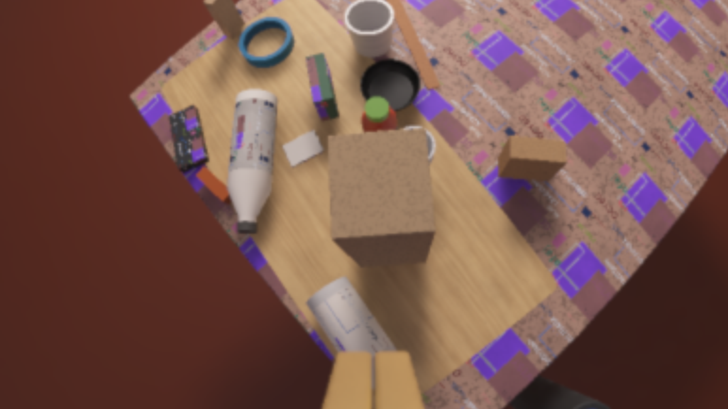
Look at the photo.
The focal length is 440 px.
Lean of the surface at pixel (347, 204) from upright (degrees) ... 90
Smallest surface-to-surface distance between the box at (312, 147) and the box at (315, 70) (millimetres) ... 19
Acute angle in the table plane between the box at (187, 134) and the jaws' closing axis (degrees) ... 70
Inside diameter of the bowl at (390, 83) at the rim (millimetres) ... 89
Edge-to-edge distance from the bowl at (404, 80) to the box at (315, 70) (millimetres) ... 40
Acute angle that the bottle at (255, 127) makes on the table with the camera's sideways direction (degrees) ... 90
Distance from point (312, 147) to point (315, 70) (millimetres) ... 116
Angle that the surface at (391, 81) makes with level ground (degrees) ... 2
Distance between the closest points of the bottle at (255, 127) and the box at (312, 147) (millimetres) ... 14
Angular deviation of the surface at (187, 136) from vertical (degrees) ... 89
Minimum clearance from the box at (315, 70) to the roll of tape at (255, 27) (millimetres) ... 66
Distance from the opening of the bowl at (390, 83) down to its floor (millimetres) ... 21
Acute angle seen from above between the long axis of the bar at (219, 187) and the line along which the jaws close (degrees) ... 41
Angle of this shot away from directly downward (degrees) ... 15
